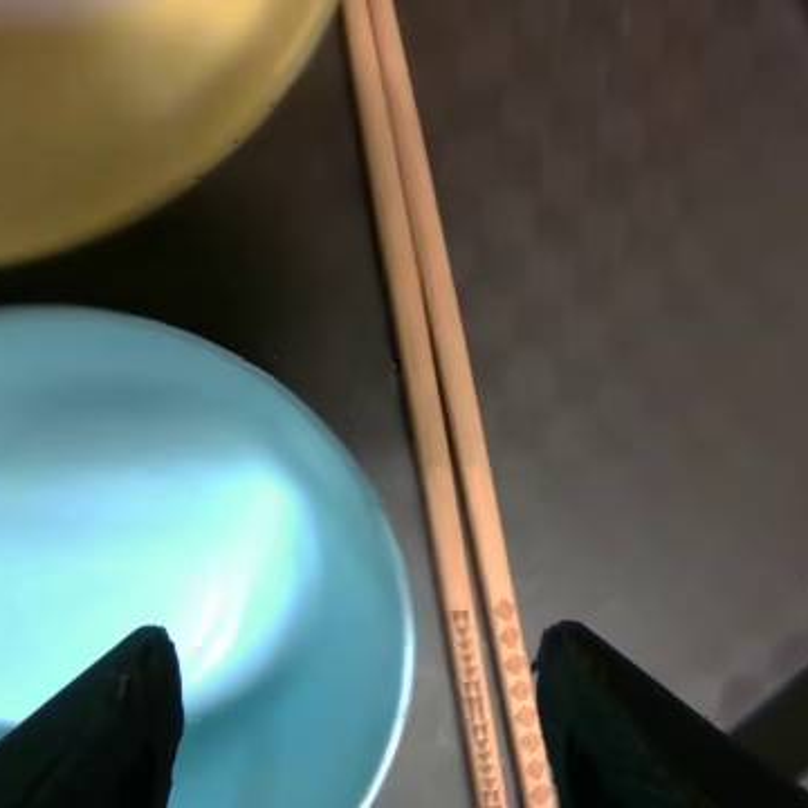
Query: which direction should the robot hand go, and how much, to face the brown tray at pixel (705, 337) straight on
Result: right by 8.9 centimetres and up by 0.8 centimetres
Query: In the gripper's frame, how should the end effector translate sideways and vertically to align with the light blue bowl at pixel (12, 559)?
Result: left by 7.3 centimetres and down by 2.8 centimetres
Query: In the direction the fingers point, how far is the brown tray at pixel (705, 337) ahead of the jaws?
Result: 9.8 centimetres
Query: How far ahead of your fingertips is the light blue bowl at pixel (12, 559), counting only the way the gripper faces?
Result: 5.6 centimetres
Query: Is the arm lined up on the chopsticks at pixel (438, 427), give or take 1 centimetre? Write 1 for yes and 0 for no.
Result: 0
